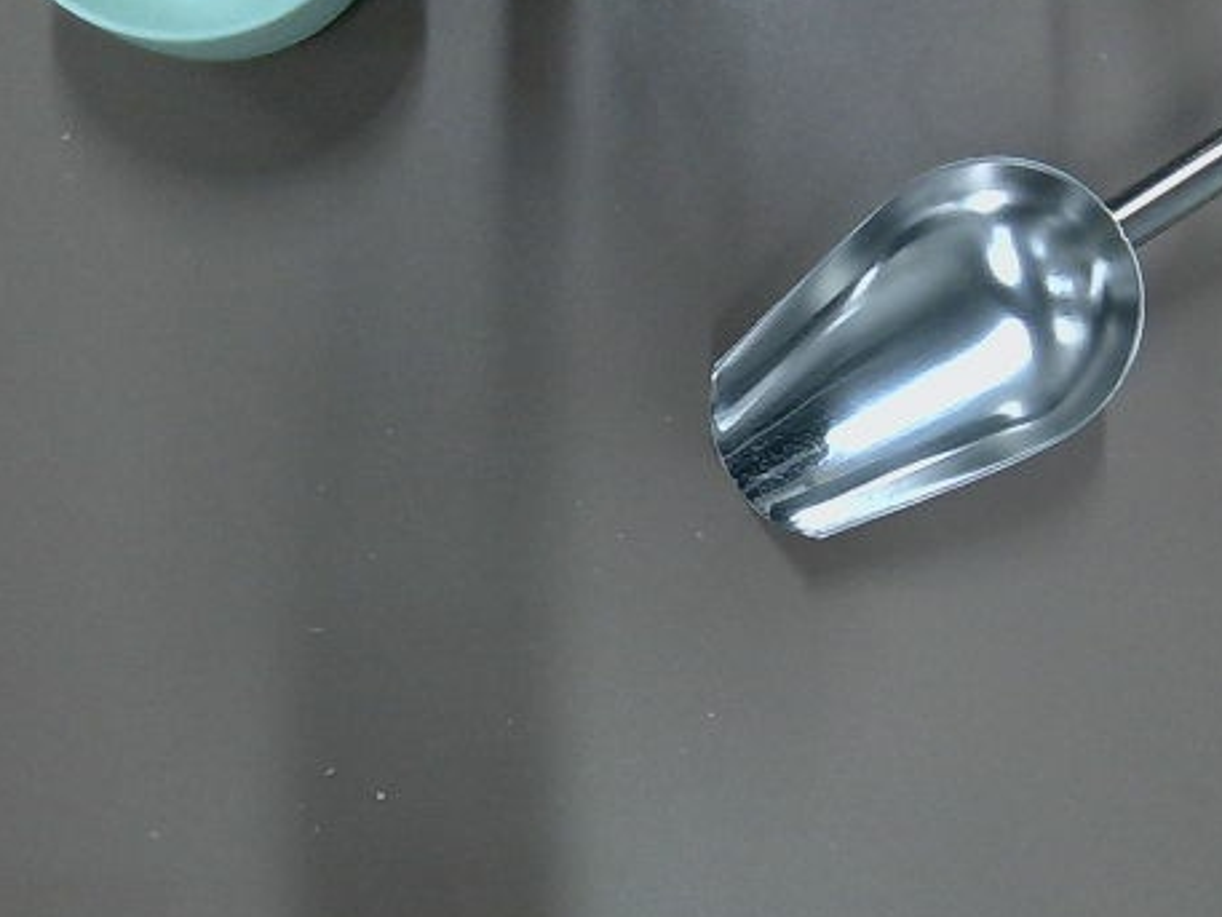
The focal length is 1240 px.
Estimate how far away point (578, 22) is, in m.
0.45
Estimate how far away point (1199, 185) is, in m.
0.41
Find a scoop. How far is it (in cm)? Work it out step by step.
Location: (963, 330)
Edges: (970, 161), (1129, 366)
Apparent size = sqrt((1129 - 970)^2 + (366 - 161)^2) = 259 px
True size: about 8.7 cm
Depth = focal length * true size / apparent size = 1240 * 8.7 / 259 = 41.7 cm
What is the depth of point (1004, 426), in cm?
41.6
